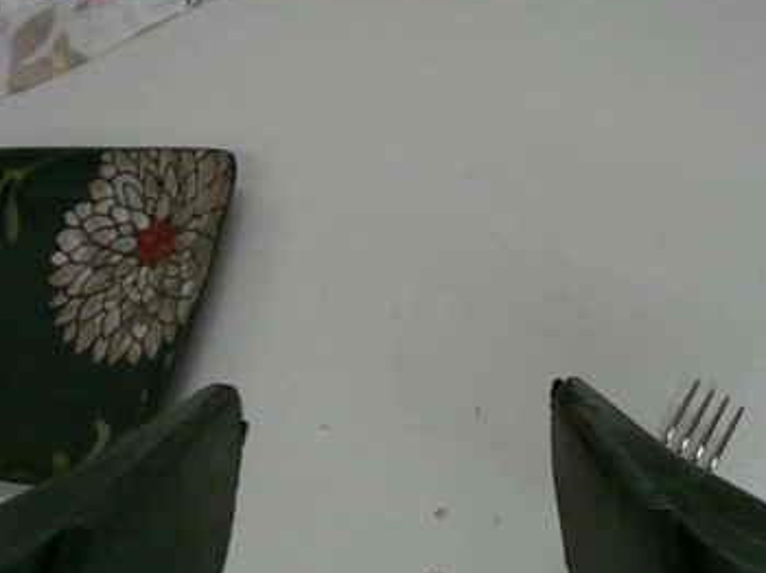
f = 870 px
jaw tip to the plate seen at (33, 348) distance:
38 centimeters
